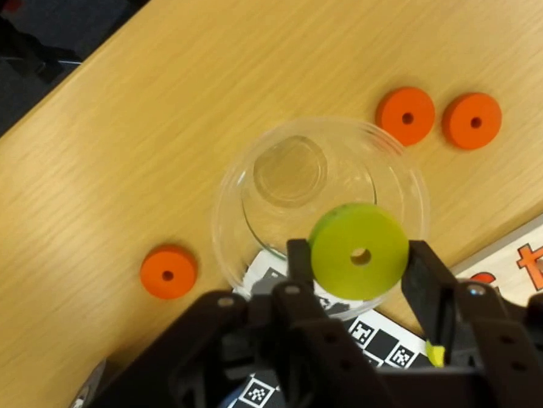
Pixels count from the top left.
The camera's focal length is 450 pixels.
How big is the depth gap between the spot at pixel x=455, y=226 and the spot at pixel x=197, y=42?
(A) 88 mm (B) 49 mm
B

Find the depth of the spot at pixel x=390, y=19.
(A) 564 mm (B) 274 mm
B

At what distance from the camera does the spot at pixel x=14, y=135 appear?
(A) 277 mm (B) 569 mm (C) 66 mm (D) 135 mm
A

Let me know the depth of the spot at pixel x=71, y=263.
(A) 182 mm (B) 303 mm
B

How far does the camera sit from the spot at pixel x=249, y=198?
(A) 298 mm (B) 206 mm
A

Find the real distance, not the image one, between the spot at pixel x=249, y=198 and the spot at pixel x=71, y=263.
(A) 86 mm (B) 191 mm (C) 128 mm
C

What's the as-the-crow-flies distance from the spot at pixel x=14, y=135 to the spot at pixel x=433, y=193?
(A) 143 mm (B) 275 mm
B

From the spot at pixel x=455, y=226, how far is the spot at pixel x=197, y=42?
(A) 123 mm (B) 216 mm
B

